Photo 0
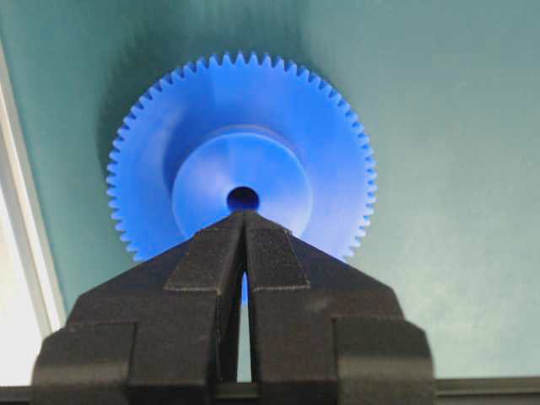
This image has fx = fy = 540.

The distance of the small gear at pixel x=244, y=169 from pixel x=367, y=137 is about 4.9cm.
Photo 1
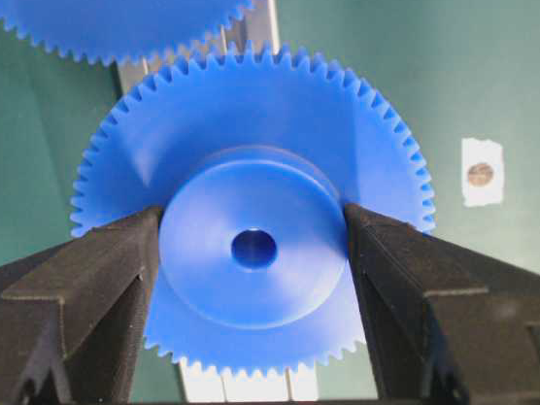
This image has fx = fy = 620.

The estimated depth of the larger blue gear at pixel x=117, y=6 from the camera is 19.9cm.
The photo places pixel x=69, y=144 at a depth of 27.2cm.
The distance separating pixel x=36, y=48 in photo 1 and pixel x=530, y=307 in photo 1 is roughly 22.7cm.
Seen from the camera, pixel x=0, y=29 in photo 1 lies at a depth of 25.2cm.
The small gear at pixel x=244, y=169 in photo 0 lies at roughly 19.7cm from the camera.
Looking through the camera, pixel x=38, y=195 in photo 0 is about 22.1cm away.
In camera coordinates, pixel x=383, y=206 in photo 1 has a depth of 17.8cm.
